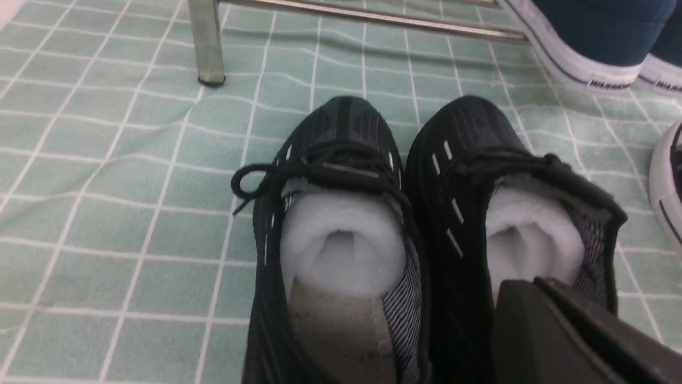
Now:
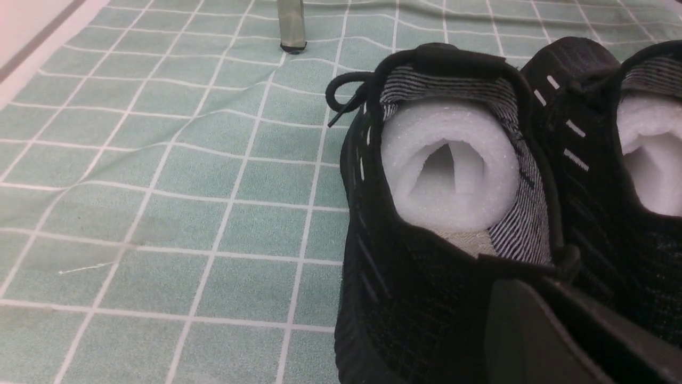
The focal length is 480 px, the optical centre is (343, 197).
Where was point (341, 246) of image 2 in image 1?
[250, 304]
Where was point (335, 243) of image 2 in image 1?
[244, 300]
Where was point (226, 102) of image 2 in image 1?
[140, 143]
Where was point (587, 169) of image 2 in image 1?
[461, 256]
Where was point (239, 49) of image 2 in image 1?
[155, 81]
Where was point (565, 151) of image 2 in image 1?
[447, 231]
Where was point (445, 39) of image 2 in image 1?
[363, 77]
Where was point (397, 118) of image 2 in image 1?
[299, 204]
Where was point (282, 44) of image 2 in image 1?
[200, 77]
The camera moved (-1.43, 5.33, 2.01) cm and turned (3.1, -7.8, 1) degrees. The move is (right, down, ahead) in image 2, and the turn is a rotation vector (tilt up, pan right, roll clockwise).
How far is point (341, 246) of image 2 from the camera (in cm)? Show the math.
Same point in image 1: (250, 304)
Lens distortion: small
With the camera's turn undone = (250, 304) rotated by (-3.1, 7.8, -1) degrees = (318, 331)
Shift in y = 331 - 246 = 85 px
Pixels from centre = 331 - 197 = 134 px
Depth = (focal length * move down - pixels from centre * move ahead) / shift = (480 * 5.33 - 134 * 2.01) / 85 = (2558.4 - 269.34) / 85 = 2289.06 / 85 = 26.9 cm
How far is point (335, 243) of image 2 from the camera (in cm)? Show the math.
Same point in image 1: (244, 300)
Lens distortion: small
With the camera's turn undone = (244, 300) rotated by (-3.1, 7.8, -1) degrees = (312, 327)
Shift in y = 327 - 243 = 84 px
Pixels from centre = 327 - 197 = 130 px
Depth = (focal length * move down - pixels from centre * move ahead) / shift = (480 * 5.33 - 130 * 2.01) / 84 = (2558.4 - 261.3) / 84 = 2297.1 / 84 = 27.3 cm
